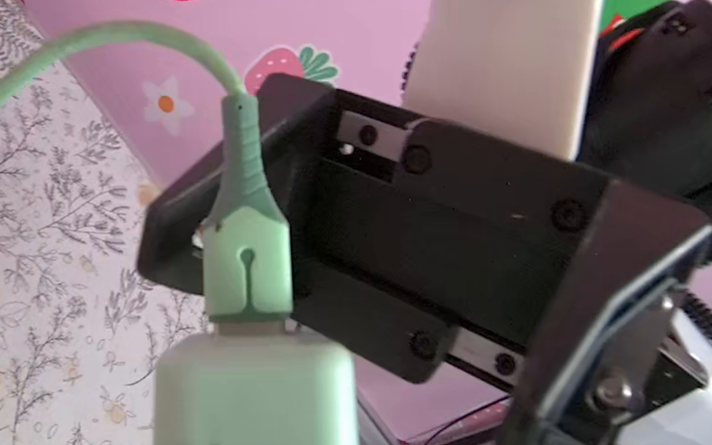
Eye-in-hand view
### What's the depth of the surface at 402,14 in this frame? Tell me briefly.
About 0.57 metres.

### distance camera the green plug @ 250,262
Tell me briefly. (Use 'N/A' if it's out of view.)
I'd say 0.09 metres.

